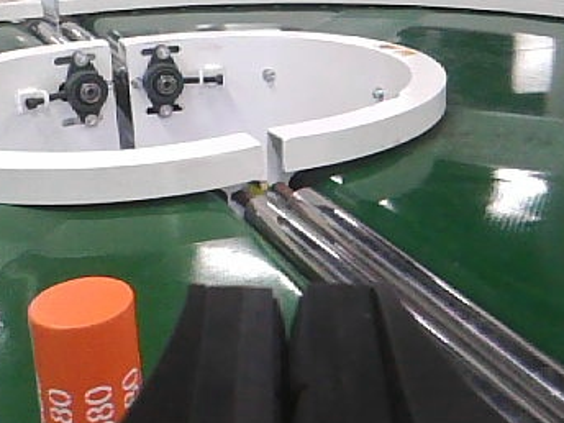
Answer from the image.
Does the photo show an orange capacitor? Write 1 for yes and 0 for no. 1
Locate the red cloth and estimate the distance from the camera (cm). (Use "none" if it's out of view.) none
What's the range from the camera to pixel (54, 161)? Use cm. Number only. 64.8
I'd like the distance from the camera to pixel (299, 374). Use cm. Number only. 9.8
